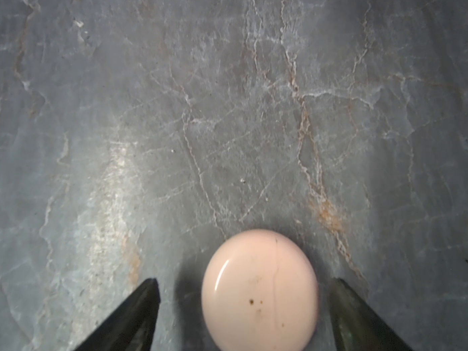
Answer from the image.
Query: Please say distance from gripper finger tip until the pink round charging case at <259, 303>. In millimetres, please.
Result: 9 millimetres
